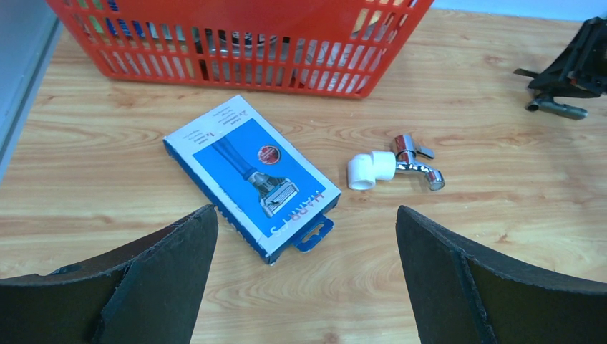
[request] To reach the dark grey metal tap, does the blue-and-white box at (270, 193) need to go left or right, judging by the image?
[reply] Right.
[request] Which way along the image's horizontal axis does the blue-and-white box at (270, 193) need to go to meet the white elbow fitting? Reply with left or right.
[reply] Right.
